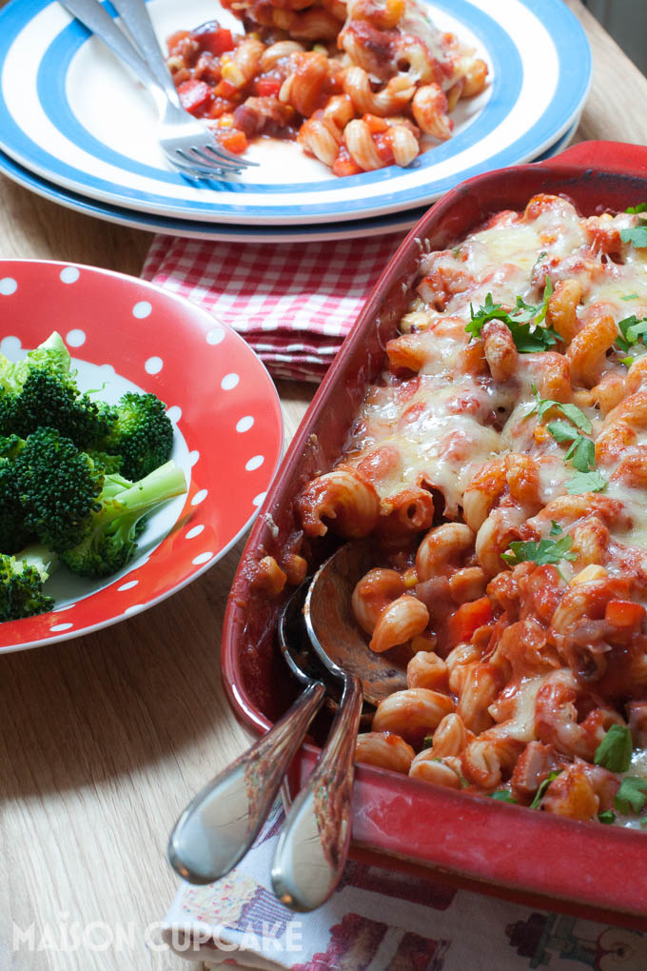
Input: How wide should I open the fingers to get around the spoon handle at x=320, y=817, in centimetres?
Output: about 2.2 cm
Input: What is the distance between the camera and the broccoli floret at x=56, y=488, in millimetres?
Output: about 754 mm
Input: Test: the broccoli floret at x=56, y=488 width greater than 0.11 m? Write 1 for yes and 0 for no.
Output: 0
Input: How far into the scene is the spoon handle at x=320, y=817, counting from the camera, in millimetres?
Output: about 552 mm
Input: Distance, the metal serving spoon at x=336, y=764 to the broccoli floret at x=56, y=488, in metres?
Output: about 0.251 m
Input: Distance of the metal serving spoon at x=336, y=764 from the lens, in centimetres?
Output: about 57.4 cm
